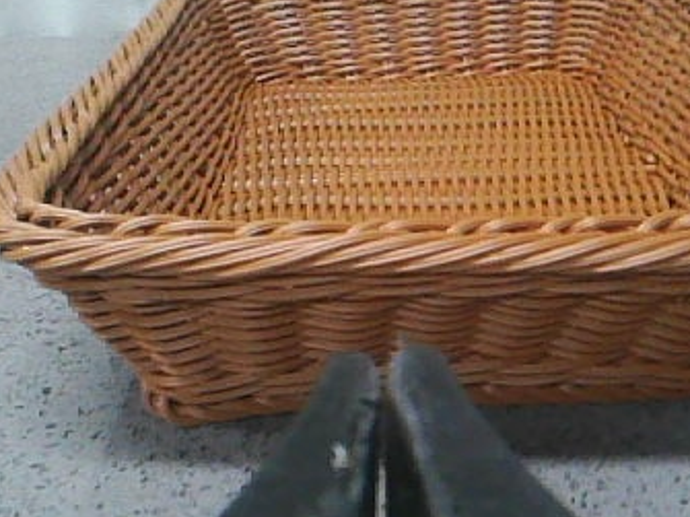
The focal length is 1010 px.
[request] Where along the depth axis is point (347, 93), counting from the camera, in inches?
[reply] roughly 19.8 in
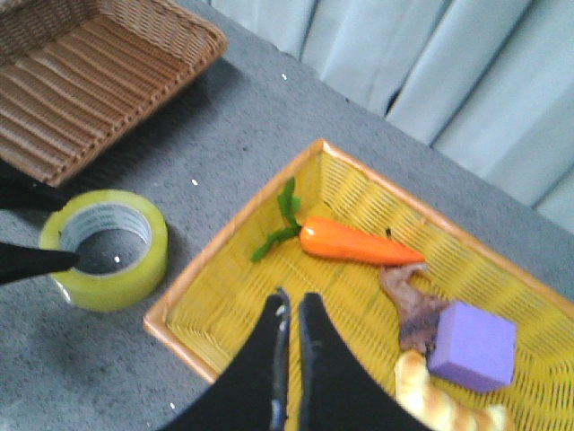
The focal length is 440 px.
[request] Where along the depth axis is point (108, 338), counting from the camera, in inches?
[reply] roughly 16.1 in
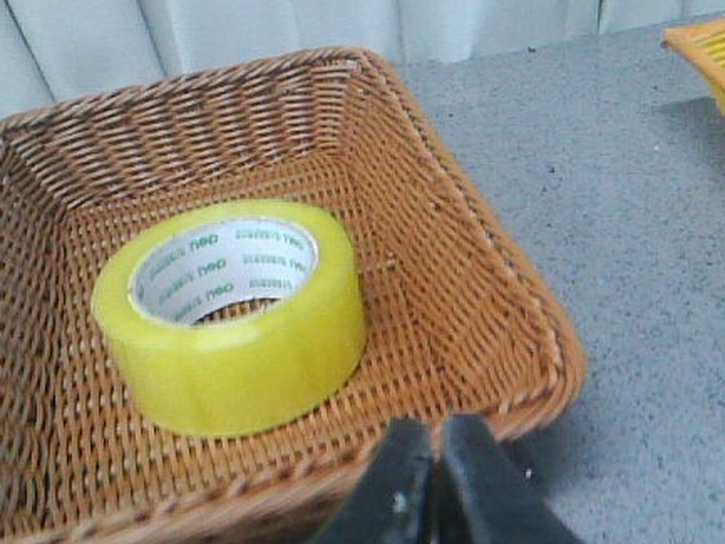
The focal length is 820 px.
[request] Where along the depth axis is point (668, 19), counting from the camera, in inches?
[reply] roughly 26.6 in
